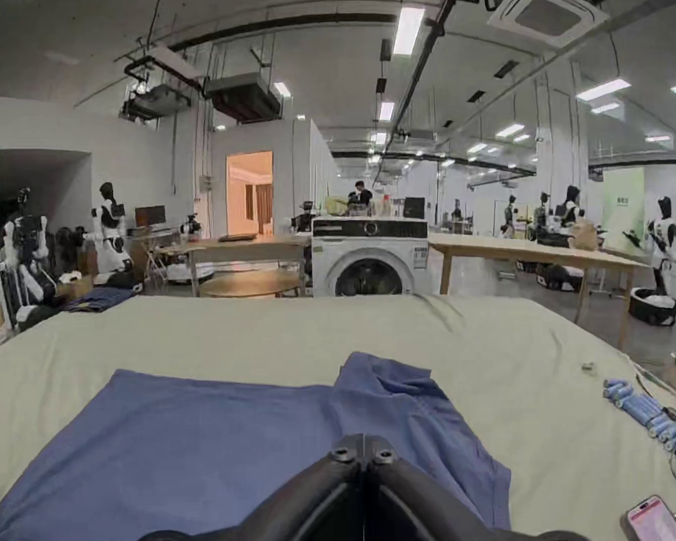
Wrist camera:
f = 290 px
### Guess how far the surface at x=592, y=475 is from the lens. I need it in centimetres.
19.8 centimetres

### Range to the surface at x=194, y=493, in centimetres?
23.1 centimetres

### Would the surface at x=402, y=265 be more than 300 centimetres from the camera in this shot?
no

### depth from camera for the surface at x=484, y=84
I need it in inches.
268.3 inches

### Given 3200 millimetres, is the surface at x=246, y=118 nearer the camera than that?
no

